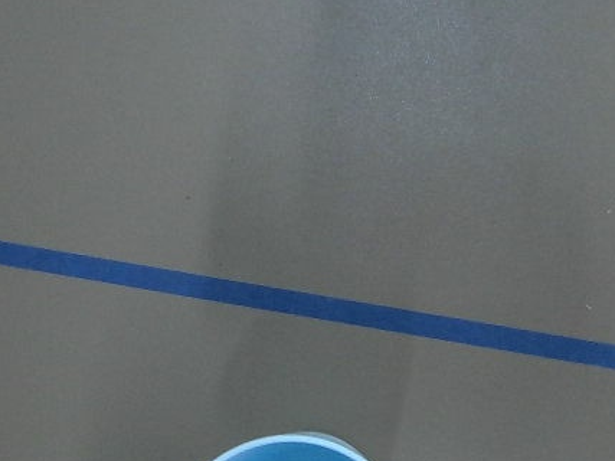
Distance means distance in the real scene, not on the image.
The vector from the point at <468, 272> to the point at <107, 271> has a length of 15.5 cm.
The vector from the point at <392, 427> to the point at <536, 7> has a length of 19.4 cm.
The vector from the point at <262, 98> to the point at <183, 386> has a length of 12.9 cm.
